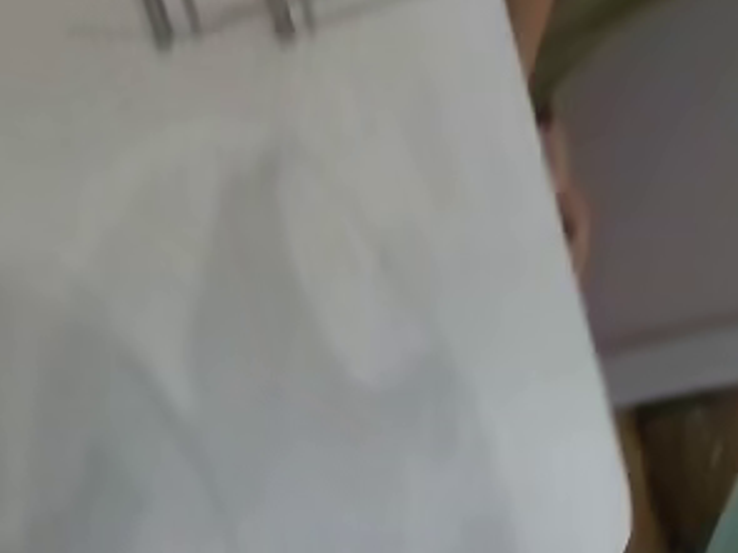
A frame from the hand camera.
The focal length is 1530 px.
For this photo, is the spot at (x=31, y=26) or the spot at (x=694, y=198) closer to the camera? the spot at (x=31, y=26)
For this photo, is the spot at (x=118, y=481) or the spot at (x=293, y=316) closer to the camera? the spot at (x=118, y=481)
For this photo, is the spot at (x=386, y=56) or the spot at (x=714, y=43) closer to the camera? the spot at (x=386, y=56)
